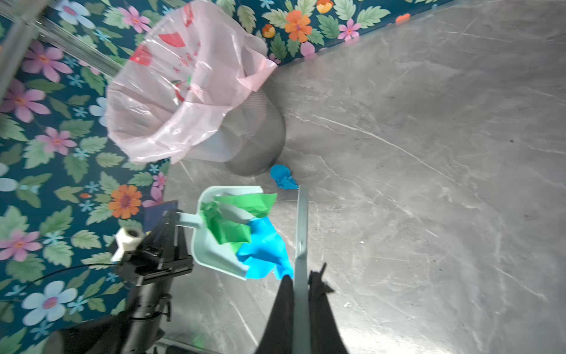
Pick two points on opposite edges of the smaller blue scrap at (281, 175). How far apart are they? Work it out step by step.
Actual size ≈ 6.6 cm
Endpoints: (276, 164), (289, 189)
Apparent size = √((289 − 276)² + (189 − 164)²) = 28 px
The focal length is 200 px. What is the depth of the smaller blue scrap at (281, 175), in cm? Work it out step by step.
Distance from the camera = focal length × actual size ÷ apparent size = 200 × 6.6 ÷ 28 = 47.1 cm
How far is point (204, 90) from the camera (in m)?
0.282
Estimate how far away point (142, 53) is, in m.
0.406
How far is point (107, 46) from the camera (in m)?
0.586
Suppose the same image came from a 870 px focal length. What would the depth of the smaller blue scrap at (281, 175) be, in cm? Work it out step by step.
Distance from the camera = focal length × actual size ÷ apparent size = 870 × 6.6 ÷ 28 = 205.1 cm
